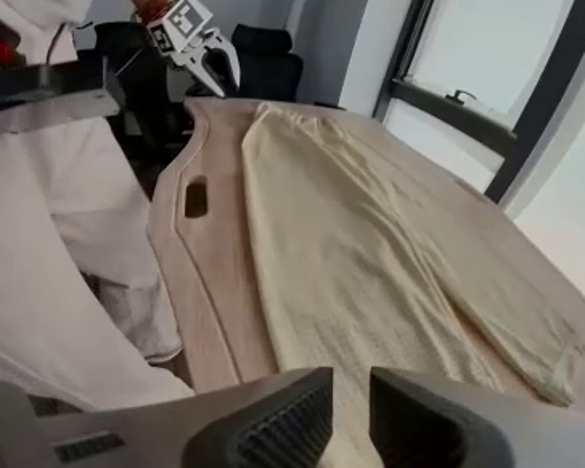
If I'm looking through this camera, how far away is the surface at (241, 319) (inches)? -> Approx. 8.5 inches
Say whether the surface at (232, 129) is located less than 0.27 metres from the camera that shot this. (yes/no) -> No
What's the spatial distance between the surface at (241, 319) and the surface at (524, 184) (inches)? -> Approx. 40.2 inches
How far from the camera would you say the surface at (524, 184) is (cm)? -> Approx. 63.0 centimetres
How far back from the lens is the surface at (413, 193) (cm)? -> Approx. 45.5 centimetres
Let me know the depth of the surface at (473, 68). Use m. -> Approx. 0.787 metres
